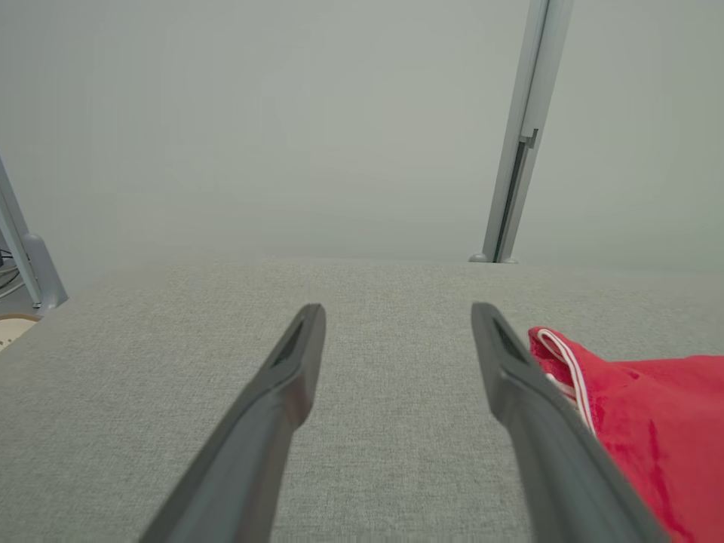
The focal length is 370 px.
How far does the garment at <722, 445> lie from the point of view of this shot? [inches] 7.0
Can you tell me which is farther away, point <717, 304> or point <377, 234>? point <377, 234>
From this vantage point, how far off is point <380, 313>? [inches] 13.9
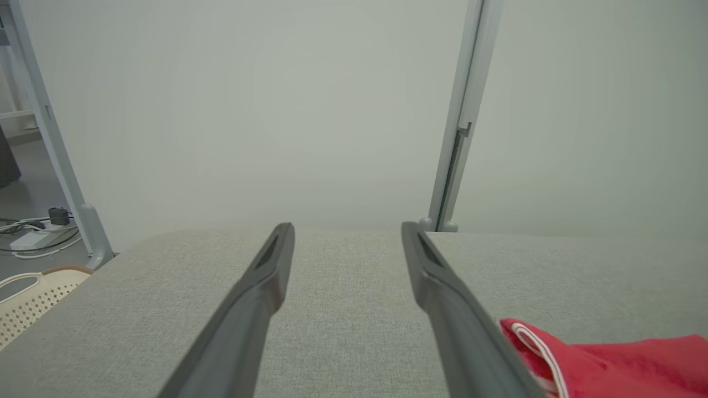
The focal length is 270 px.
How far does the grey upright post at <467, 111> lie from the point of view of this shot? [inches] 25.2
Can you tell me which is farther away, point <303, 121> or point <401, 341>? point <303, 121>
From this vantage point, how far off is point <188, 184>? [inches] 28.6
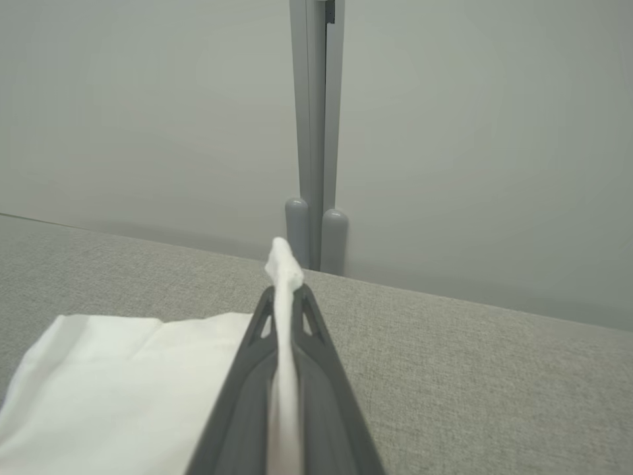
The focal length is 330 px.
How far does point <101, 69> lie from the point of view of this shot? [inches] 18.8
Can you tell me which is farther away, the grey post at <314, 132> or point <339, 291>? grey post at <314, 132>
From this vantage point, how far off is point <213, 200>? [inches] 23.0
